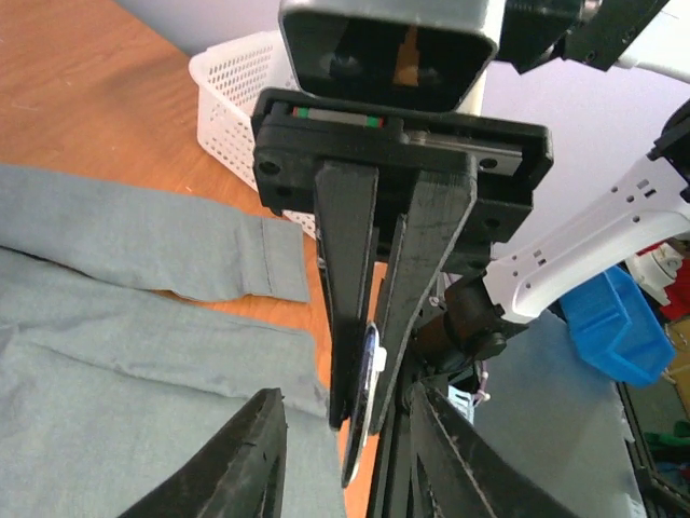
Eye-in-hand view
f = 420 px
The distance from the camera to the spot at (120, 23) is five hundred ninety-one millimetres.
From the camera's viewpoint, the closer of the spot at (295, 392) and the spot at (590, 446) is the spot at (295, 392).
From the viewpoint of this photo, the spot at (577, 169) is six hundred sixty-six millimetres away.
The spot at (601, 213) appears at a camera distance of three hundred seventy-eight millimetres.
